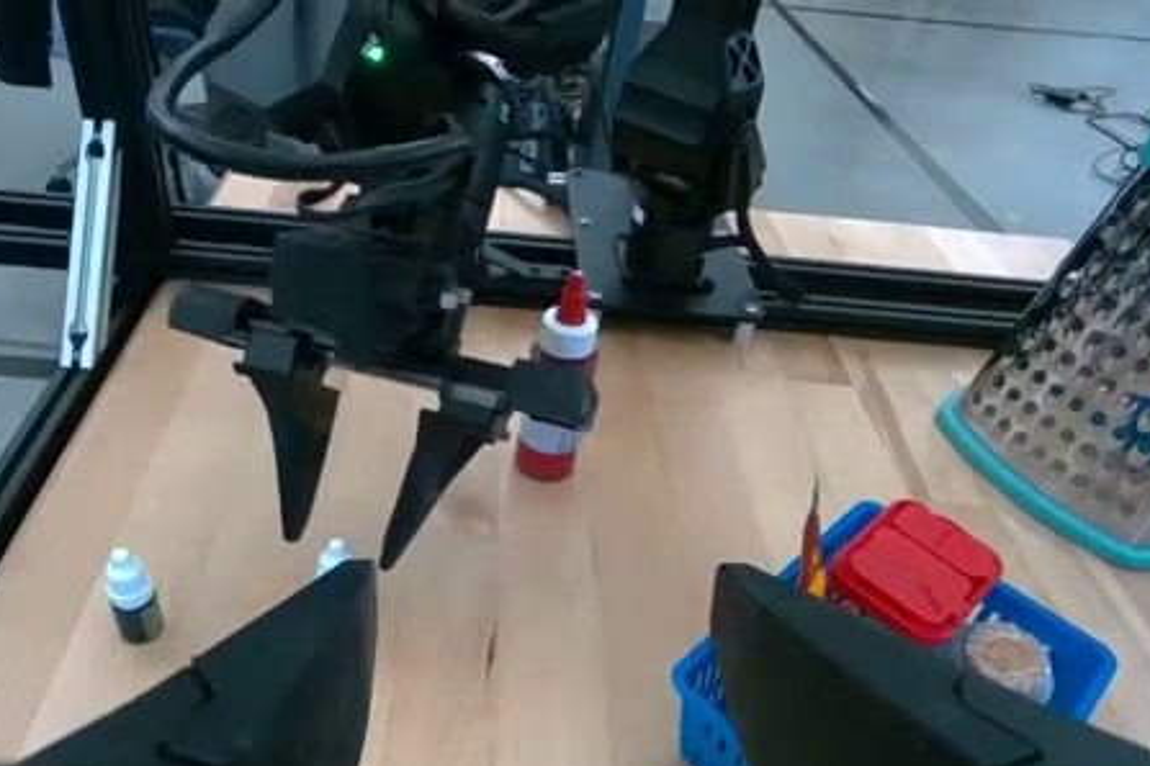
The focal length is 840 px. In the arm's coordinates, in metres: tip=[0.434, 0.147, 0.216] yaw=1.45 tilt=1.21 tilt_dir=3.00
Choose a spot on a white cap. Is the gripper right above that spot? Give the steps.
White cap: pixel (127, 569)
Going straight down, the gripper lands: below the picture
Error right in the picture ~ -0.143 m
Error up in the picture ~ 0.160 m
Picture right, in the arm's axes = (cos(yaw), sin(yaw)) = (cos(1.45), sin(1.45)) = (0.121, 0.993)
Picture up, in the arm's axes = (-sin(yaw), cos(yaw)) = (-0.993, 0.121)
Move = error right * picture right + error up * picture up = -0.143 * (0.121, 0.993) + 0.160 * (-0.993, 0.121) = (-0.176, -0.123) m
Goal = tip + move = (0.434, 0.147) + (-0.176, -0.123) = (0.258, 0.024) m
Distance to move = sqrt((-0.176)**2 + (-0.123)**2) = 0.215 m
Lined up (within 0.02 m)? 0.215 >= 0.02, so no
